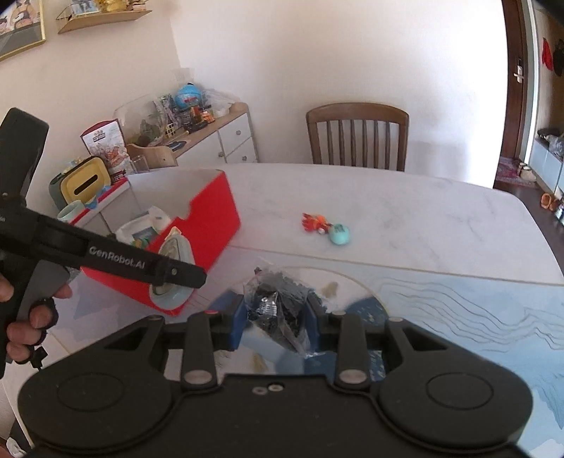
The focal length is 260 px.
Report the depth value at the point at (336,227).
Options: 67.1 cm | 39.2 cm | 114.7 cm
39.2 cm
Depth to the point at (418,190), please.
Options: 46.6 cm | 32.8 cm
46.6 cm
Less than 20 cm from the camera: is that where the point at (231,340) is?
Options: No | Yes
Yes
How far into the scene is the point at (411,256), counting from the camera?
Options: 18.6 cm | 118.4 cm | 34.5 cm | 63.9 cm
34.5 cm
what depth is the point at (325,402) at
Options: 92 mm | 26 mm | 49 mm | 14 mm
49 mm
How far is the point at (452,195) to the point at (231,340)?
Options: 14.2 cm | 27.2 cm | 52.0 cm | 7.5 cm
52.0 cm
